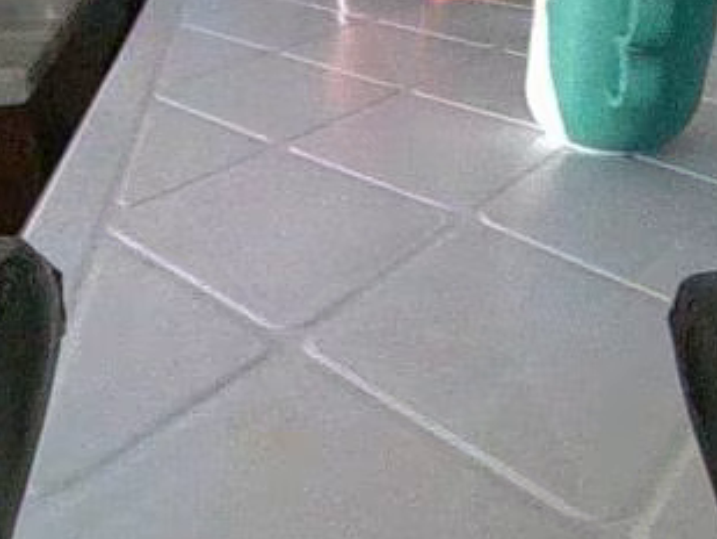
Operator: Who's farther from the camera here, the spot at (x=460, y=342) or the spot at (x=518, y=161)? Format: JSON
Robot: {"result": "spot at (x=518, y=161)"}
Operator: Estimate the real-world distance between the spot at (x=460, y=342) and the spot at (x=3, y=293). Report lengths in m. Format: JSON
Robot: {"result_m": 0.205}
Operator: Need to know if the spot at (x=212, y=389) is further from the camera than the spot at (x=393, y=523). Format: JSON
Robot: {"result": true}
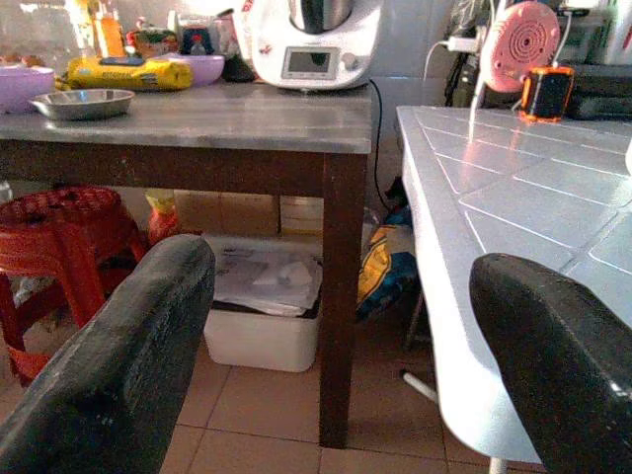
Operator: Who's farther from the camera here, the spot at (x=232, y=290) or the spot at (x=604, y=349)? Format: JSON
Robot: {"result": "spot at (x=232, y=290)"}
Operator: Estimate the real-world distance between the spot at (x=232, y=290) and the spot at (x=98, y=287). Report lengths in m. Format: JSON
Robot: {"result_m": 0.294}
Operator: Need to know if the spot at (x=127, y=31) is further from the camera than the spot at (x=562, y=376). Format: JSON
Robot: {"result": true}
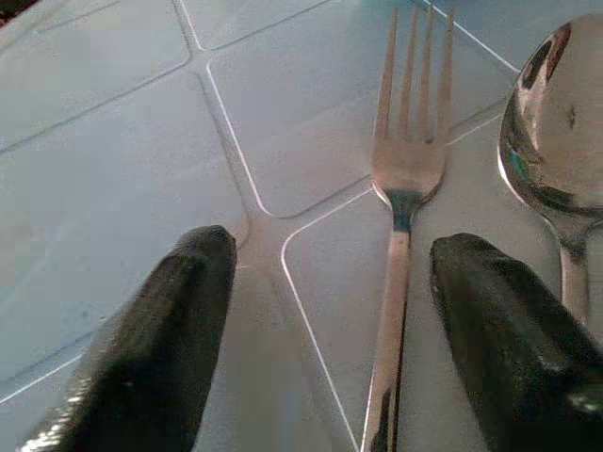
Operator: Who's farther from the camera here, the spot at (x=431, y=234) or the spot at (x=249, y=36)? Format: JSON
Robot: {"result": "spot at (x=249, y=36)"}
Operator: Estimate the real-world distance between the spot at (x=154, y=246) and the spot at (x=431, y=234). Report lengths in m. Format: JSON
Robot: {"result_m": 0.080}
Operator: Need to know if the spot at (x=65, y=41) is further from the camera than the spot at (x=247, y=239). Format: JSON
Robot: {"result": true}
